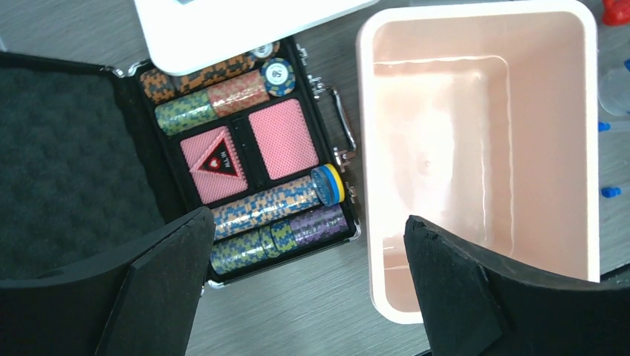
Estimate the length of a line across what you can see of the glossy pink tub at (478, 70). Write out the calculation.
Physical size ≈ 21.5 cm
Edges: (364, 167), (596, 155)
Size in pixels = √((596 − 364)² + (167 − 155)²) = 232 px
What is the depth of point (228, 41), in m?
0.374
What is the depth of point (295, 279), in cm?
44.4
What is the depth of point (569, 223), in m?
0.315
